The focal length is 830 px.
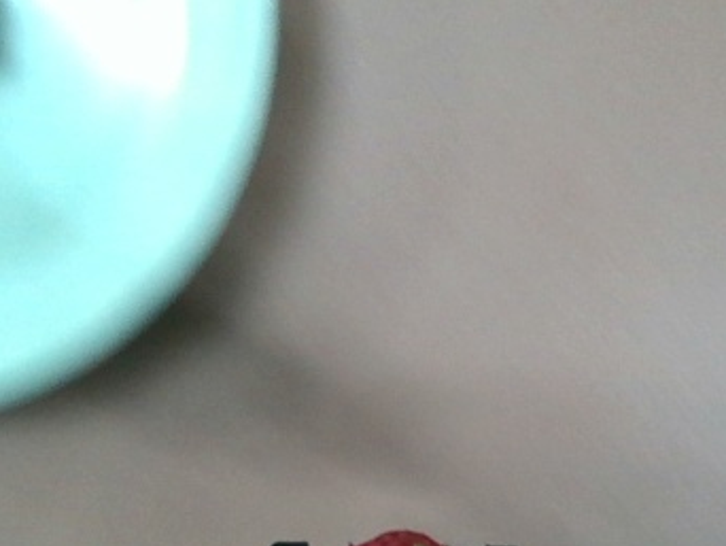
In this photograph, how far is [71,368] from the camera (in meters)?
0.209

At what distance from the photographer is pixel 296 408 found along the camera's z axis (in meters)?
0.223

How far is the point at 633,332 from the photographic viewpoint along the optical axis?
0.211 m

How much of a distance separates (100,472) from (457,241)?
0.116 m

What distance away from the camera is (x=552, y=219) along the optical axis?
0.701 feet

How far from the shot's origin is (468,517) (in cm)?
21.8

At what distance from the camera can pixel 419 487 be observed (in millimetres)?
219

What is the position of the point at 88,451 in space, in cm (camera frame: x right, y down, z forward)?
(-7.4, 4.9, 23.0)

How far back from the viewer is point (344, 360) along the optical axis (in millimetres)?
221

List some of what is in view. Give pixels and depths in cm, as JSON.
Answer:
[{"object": "plate", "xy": [81, 219], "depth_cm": 22.1}]

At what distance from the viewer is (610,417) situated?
0.697ft

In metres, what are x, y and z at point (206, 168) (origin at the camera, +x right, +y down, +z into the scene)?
(-0.037, -0.025, 0.207)

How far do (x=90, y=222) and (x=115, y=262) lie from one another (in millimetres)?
14

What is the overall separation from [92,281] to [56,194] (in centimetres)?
2.7

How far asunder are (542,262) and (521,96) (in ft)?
0.143
